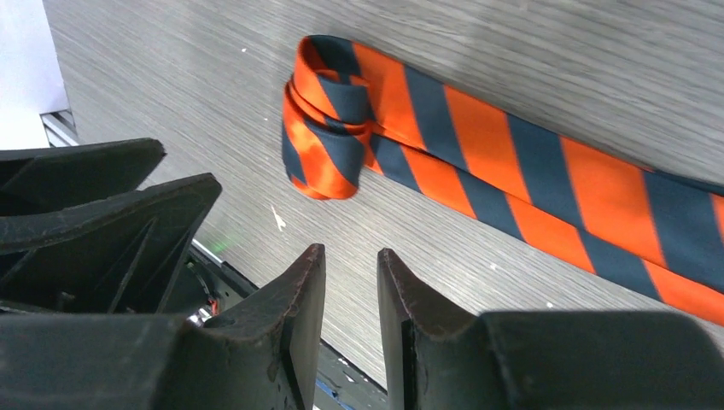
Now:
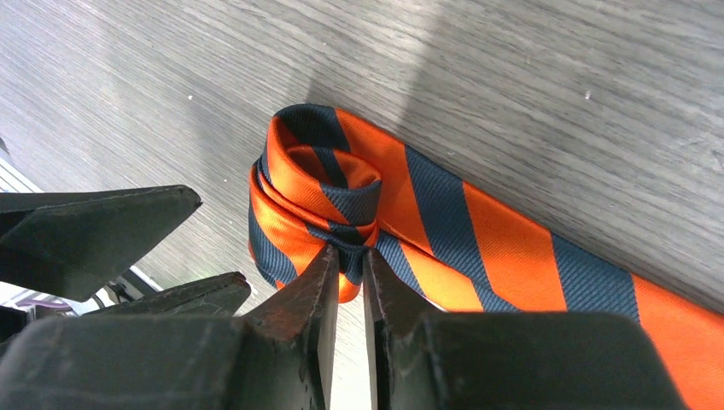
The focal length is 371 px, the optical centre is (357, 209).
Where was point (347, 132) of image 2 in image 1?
[363, 57]
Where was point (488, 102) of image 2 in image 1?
[461, 22]
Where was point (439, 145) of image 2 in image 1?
[428, 60]
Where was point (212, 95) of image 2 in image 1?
[261, 45]
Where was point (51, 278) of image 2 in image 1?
moved
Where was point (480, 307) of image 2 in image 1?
[462, 191]
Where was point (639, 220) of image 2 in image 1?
[566, 97]
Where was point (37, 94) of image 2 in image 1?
[113, 67]
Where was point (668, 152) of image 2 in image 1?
[577, 41]
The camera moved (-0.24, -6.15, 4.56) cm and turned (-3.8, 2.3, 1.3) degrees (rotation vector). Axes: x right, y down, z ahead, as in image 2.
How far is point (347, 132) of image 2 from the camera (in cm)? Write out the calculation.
In image 1: (363, 57)
Lens distortion: small
With the camera's turn undone = (363, 57) rotated by (3.8, -2.3, -1.3) degrees = (344, 27)
Shift in y = 27 - 132 = -105 px
Pixels from centre = 27 - 209 = -182 px
Depth = (focal length * move down - pixels from centre * move ahead) / shift = (371 * (-6.15) - (-182) * 4.56) / (-105) = (-2281.65 - (-829.92)) / (-105) = -1451.73 / (-105) = 13.8 cm
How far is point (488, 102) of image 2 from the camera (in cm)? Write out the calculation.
In image 1: (461, 22)
Lens distortion: small
With the camera's turn undone = (461, 22) rotated by (3.8, -2.3, -1.3) degrees = (444, -10)
Shift in y = -10 - 102 = -112 px
Pixels from centre = -10 - 209 = -219 px
Depth = (focal length * move down - pixels from centre * move ahead) / shift = (371 * (-6.15) - (-219) * 4.56) / (-112) = (-2281.65 - (-998.64)) / (-112) = -1283.01 / (-112) = 11.5 cm
